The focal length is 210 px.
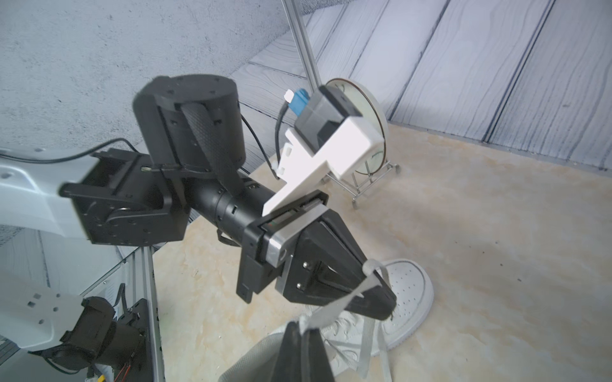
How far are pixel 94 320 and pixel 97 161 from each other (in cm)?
33.8

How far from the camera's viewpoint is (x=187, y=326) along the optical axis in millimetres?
415

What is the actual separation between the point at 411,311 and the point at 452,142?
35.1cm

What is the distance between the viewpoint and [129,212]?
0.168 m

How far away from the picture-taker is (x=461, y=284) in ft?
0.948

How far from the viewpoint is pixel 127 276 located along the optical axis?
22.37 inches

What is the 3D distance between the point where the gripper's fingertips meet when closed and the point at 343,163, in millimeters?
79

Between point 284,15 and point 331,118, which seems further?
point 284,15

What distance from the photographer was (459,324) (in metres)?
0.265

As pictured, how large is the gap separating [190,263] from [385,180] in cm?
48.2

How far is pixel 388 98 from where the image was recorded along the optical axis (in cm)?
54.7

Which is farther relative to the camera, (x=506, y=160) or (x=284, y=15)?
(x=284, y=15)

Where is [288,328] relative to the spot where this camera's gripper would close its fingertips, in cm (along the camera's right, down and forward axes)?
(-0.6, -0.6, -1.2)

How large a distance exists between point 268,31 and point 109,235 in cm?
64.4

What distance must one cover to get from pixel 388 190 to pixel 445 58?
9.84 inches

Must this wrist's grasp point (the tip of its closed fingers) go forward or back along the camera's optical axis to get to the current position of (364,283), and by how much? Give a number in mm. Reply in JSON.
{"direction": "forward", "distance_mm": 49}

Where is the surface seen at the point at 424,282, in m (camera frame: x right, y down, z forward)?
(0.150, 0.090, 0.263)

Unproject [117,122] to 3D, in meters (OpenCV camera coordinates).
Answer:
(-0.434, -0.179, 0.504)

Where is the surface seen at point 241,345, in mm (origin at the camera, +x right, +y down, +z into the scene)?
(-100, 219, 354)

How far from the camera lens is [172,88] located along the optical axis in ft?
0.465

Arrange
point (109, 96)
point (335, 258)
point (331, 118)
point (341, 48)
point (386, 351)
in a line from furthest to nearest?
point (341, 48) > point (109, 96) > point (386, 351) > point (335, 258) > point (331, 118)

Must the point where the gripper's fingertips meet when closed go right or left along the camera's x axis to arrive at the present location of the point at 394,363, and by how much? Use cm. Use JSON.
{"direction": "right", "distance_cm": 11.5}

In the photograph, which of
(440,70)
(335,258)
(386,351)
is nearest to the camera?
(335,258)

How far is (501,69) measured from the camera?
346mm

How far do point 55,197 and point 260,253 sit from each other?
0.516ft

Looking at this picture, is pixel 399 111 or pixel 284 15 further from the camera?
pixel 284 15

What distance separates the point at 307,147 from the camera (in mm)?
137
